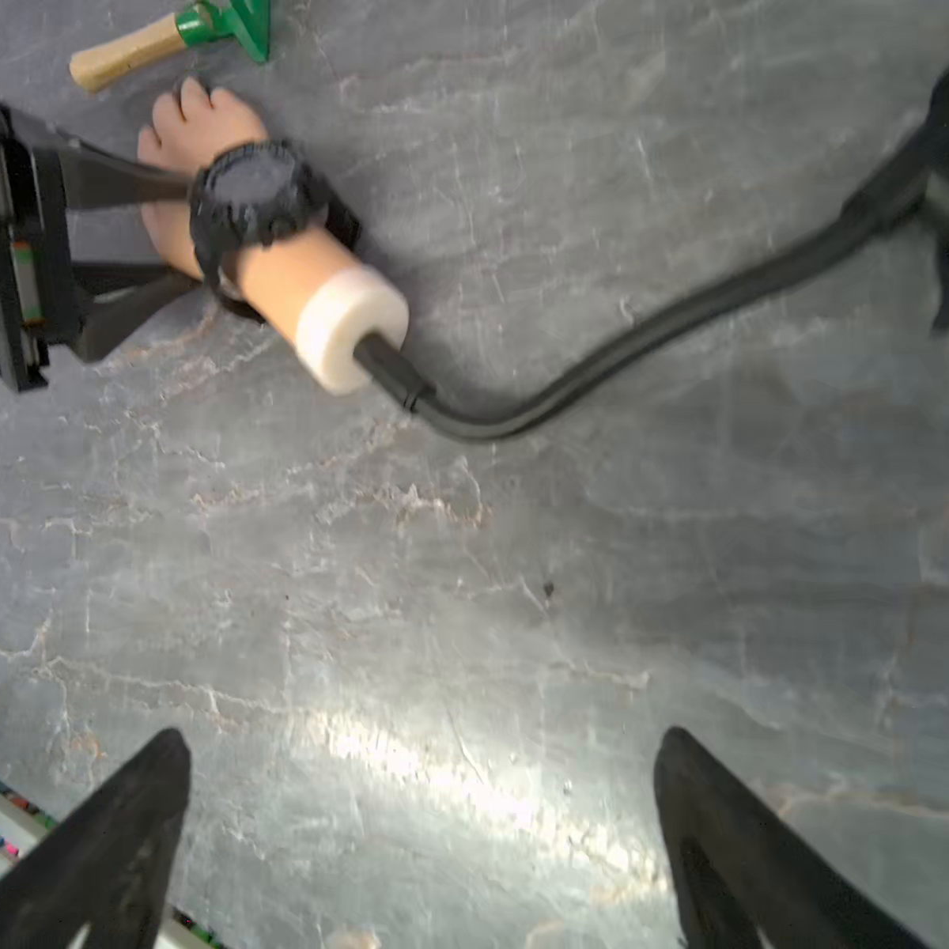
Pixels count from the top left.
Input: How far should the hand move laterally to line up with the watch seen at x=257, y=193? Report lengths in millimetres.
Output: left: 69 mm
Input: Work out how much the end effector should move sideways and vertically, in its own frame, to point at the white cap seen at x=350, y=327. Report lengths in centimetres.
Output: left: 2.9 cm, then up: 3.7 cm
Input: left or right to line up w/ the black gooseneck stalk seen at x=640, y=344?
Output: right
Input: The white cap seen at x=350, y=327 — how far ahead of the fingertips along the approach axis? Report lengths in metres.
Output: around 0.154 m
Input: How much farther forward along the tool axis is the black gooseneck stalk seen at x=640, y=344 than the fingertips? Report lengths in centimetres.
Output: around 13.9 cm
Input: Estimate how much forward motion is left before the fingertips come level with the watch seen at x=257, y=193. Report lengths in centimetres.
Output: around 18.5 cm
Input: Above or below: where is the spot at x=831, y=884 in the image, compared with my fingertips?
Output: below
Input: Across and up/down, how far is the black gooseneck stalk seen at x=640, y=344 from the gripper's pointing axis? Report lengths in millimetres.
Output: right: 84 mm, then up: 35 mm
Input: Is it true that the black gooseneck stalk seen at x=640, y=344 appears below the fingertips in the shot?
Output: no
